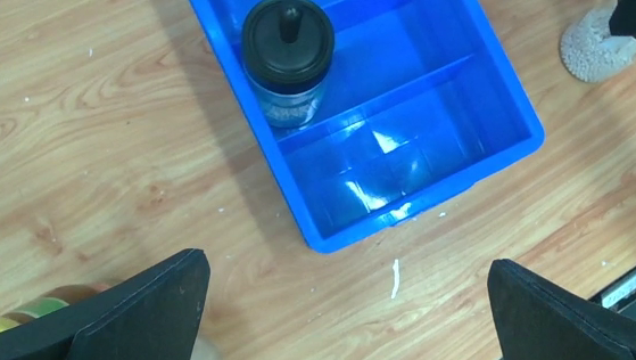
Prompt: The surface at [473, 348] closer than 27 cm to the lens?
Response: No

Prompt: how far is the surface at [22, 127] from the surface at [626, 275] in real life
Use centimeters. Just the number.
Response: 55.9

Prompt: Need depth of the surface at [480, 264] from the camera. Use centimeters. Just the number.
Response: 43.3

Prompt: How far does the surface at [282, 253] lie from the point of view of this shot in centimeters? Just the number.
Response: 42.0

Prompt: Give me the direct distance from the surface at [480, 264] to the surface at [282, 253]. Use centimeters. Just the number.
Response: 17.8

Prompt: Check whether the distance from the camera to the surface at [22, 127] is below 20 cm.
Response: No

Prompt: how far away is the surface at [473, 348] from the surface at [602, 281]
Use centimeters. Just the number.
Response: 14.1

